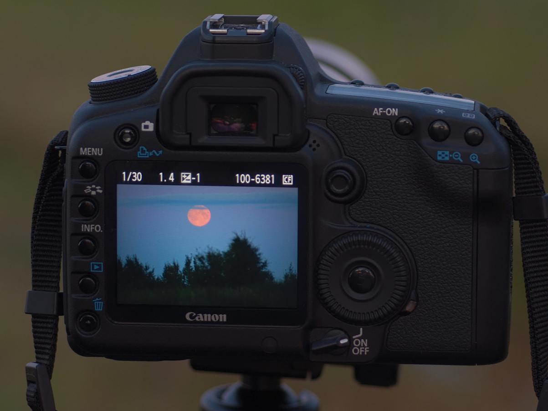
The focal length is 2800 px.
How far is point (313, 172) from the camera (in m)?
0.933
